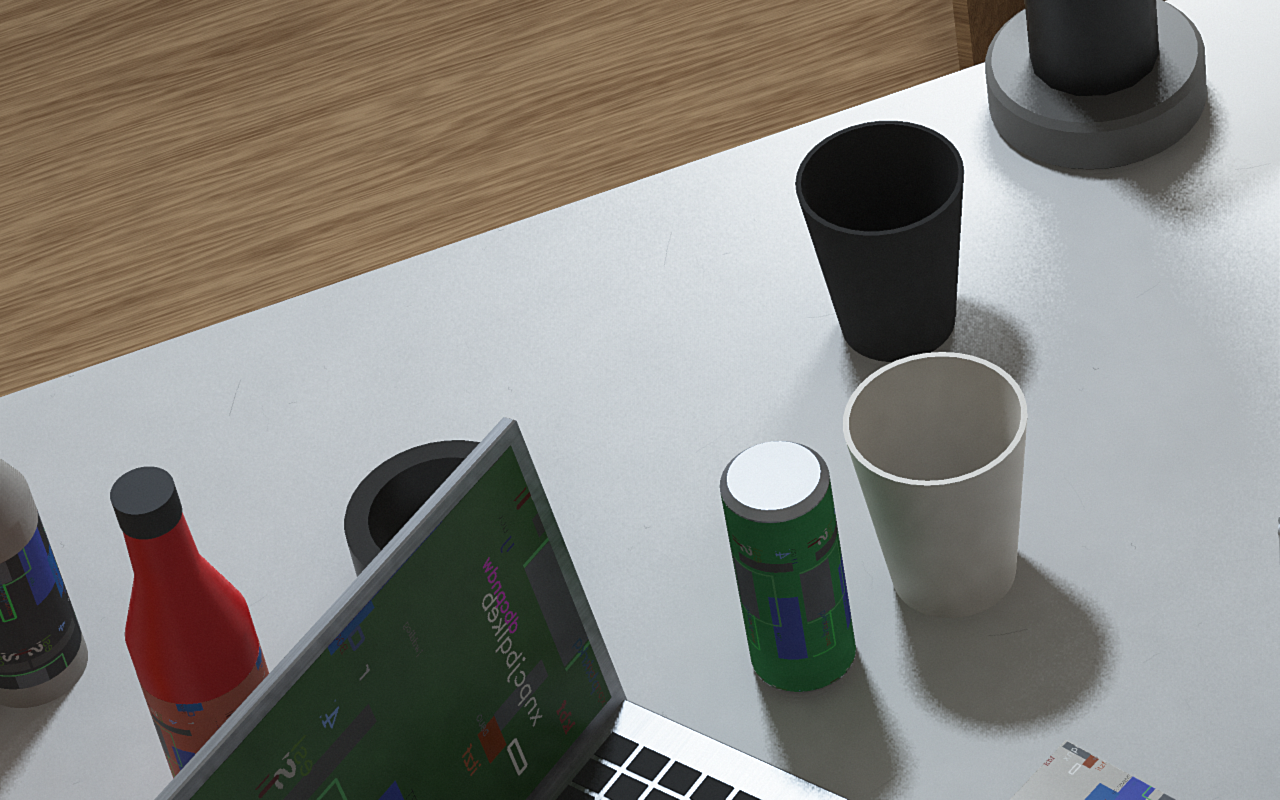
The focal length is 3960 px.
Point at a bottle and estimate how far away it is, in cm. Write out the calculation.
Location: (181, 620)
Endpoints: (125, 633), (240, 594)
Span in the image = sqrt((240 - 125)^2 + (633 - 594)^2) = 121 px
True span ≈ 5.6 cm
Depth = focal length * true span / span in the image = 3960 * 5.6 / 121 = 183.3 cm
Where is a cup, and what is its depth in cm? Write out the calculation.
Location: (942, 437)
Endpoints: (935, 353), (935, 616)
Span in the image = 616 - 353 = 263 px
True span ≈ 13.4 cm
Depth = focal length * true span / span in the image = 3960 * 13.4 / 263 = 201.8 cm
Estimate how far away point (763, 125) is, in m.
3.527
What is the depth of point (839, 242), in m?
2.054
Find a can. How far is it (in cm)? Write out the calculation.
Location: (788, 565)
Endpoints: (735, 575), (842, 558)
Span in the image = sqrt((842 - 735)^2 + (575 - 558)^2) = 108 px
True span ≈ 5.3 cm
Depth = focal length * true span / span in the image = 3960 * 5.3 / 108 = 194.3 cm
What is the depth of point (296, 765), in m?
1.781
